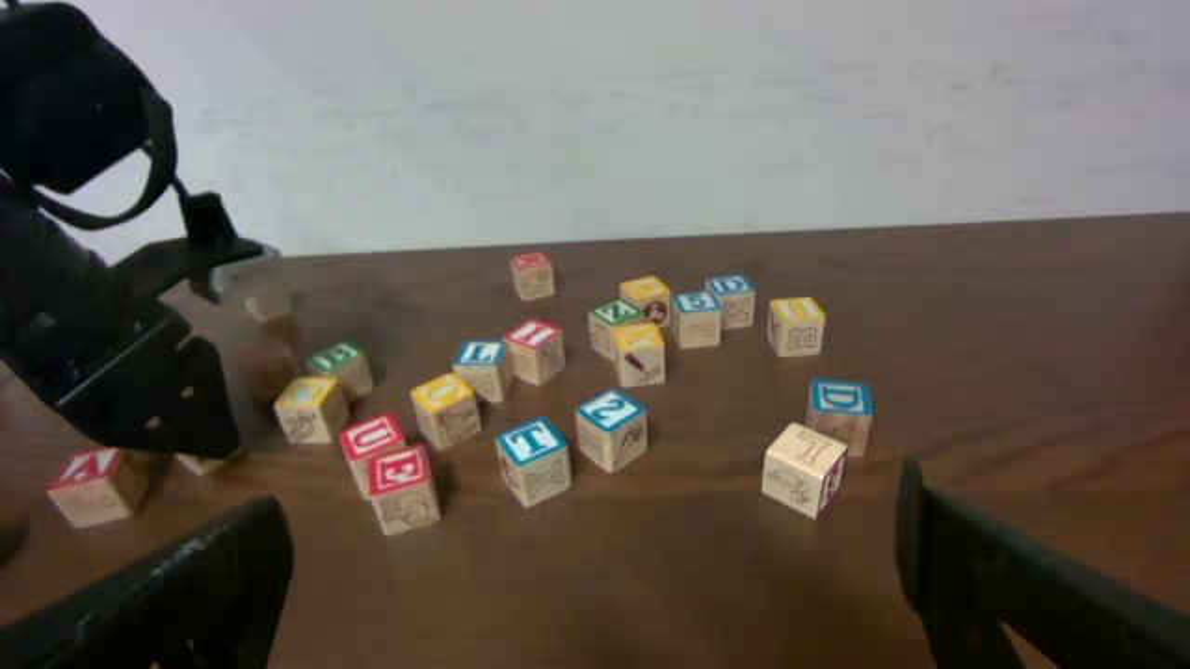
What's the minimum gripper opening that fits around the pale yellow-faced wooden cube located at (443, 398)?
approx. 39 millimetres
